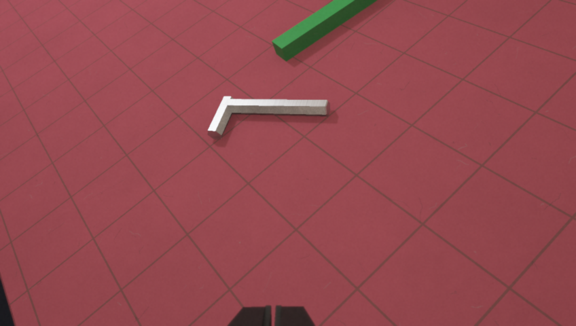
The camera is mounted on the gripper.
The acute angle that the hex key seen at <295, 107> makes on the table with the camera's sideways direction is 16°.
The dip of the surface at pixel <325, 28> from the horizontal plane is 90°.
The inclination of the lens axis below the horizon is 50°.
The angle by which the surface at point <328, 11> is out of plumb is 90°.
